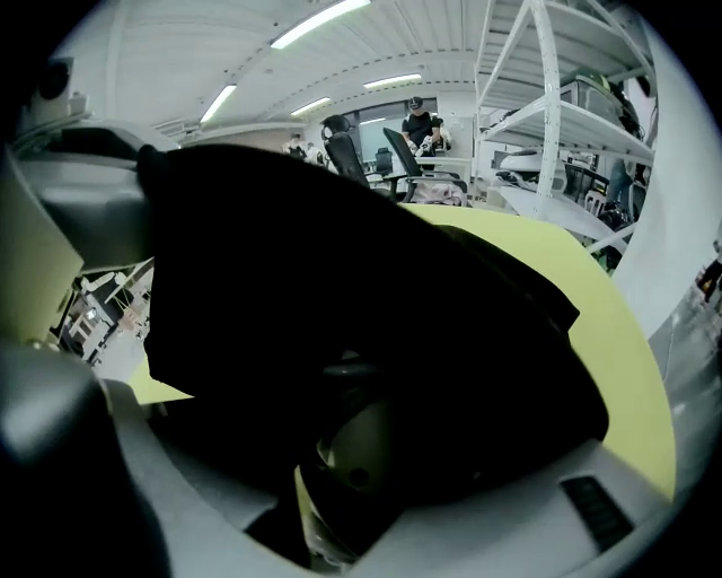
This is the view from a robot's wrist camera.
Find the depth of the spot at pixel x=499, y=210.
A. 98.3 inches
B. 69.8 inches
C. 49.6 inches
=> B
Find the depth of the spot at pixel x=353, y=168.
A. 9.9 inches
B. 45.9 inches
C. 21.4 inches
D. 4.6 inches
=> B
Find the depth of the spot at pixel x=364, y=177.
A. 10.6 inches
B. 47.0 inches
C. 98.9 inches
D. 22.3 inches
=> B
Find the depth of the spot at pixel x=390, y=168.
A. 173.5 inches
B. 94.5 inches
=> A
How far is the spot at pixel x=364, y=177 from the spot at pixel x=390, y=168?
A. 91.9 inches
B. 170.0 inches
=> B
